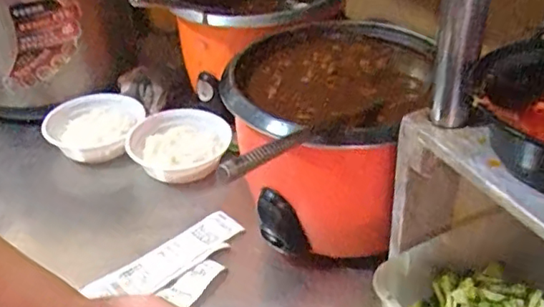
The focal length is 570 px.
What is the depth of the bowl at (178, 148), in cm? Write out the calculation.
Endpoints: (124, 144), (230, 144)
True size ≈ 17.6 cm
Size in the image = 230 - 124 = 106 px
Distance from the camera = focal length × true size / size in the image = 570 × 17.6 / 106 = 94.6 cm
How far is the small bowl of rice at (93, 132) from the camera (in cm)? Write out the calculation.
Endpoints: (43, 120), (142, 120)
True size ≈ 17.4 cm
Size in the image = 142 - 43 = 99 px
Distance from the camera = focal length × true size / size in the image = 570 × 17.4 / 99 = 100.2 cm
